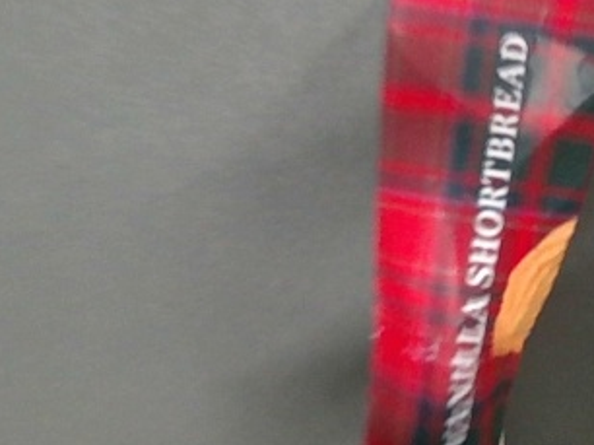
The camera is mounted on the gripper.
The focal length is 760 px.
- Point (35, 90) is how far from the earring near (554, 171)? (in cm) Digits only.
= Not visible.
- Give the pixel coordinates of the tartan box.
= (505, 195)
